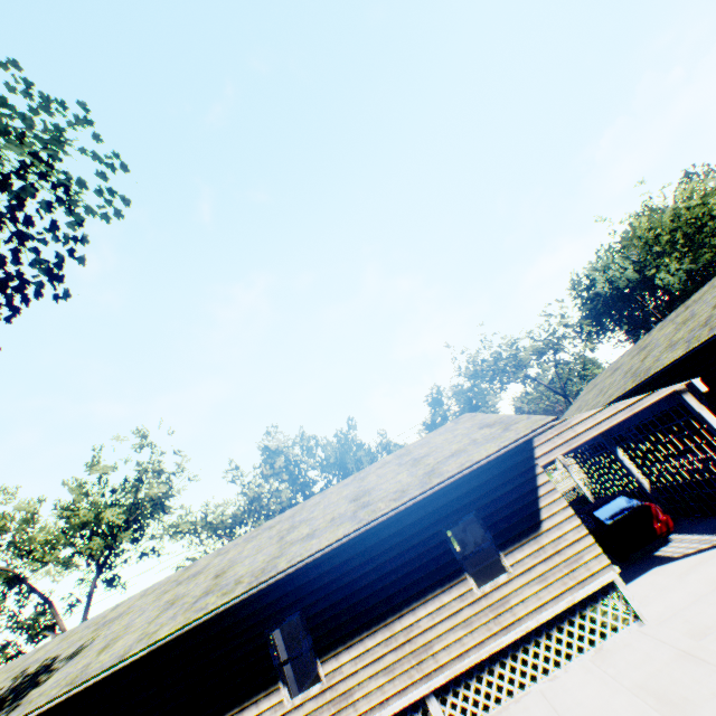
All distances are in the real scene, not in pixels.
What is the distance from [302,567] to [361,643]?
2.17 meters

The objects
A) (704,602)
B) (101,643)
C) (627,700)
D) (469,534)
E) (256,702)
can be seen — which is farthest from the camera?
(469,534)

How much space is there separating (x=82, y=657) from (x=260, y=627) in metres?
5.15

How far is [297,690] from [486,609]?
8.98m

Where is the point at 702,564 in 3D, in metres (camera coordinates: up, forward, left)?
(-5.16, 8.95, -8.60)

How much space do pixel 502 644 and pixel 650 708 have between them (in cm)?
281

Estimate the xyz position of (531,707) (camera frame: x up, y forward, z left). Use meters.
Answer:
(-7.08, 7.25, -3.52)

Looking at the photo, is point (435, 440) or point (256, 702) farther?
point (435, 440)

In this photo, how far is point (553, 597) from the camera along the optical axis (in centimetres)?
827

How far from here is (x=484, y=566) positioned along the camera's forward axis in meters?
16.8

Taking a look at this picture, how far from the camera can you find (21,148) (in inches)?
303

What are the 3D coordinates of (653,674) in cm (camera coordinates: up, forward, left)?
(-559, 634, -524)

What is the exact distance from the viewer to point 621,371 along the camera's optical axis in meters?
19.4

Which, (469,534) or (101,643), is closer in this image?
(101,643)

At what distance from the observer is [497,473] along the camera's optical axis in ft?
31.3

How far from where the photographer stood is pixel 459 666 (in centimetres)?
791

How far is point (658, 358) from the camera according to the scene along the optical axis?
14664mm

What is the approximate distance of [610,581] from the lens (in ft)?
27.2

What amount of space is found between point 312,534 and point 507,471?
5.47 meters

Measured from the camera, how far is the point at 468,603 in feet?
27.7

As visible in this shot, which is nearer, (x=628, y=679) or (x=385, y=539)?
(x=628, y=679)

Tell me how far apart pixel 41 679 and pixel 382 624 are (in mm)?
9203

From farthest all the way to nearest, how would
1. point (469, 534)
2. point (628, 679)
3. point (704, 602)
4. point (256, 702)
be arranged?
point (469, 534), point (256, 702), point (704, 602), point (628, 679)
